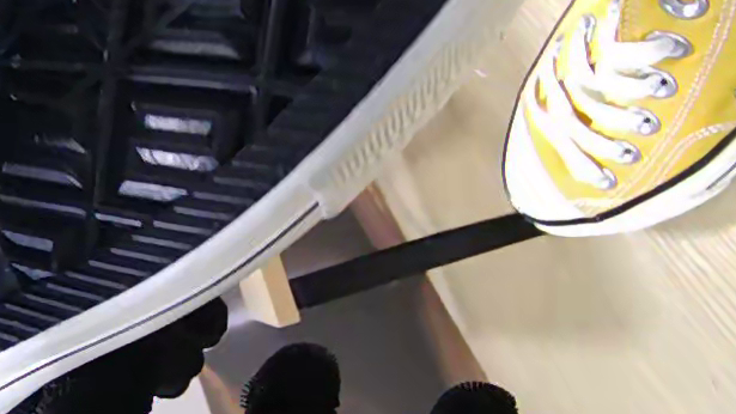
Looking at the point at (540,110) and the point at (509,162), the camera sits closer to the point at (540,110).
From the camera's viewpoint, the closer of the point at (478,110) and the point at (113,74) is the point at (113,74).
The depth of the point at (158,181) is 9.2 cm.
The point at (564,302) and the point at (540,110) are 16.5 cm apart.
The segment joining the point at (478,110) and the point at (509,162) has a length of 12.0 cm.
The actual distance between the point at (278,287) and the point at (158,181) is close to 27.0 cm.
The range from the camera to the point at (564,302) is 40.4 cm.
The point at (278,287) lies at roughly 35.7 cm from the camera.
